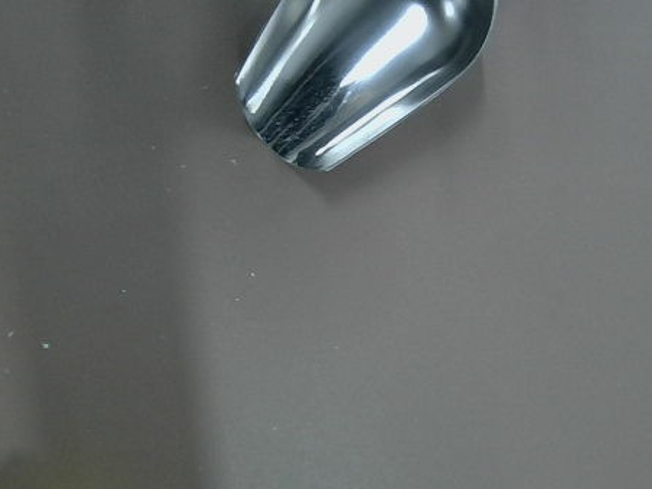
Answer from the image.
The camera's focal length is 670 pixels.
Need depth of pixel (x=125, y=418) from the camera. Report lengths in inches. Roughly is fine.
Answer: About 15 in.
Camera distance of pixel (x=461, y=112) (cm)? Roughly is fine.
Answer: About 37 cm.
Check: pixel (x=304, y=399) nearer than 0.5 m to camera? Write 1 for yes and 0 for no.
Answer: 1
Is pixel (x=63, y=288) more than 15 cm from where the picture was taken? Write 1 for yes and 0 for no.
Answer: 1
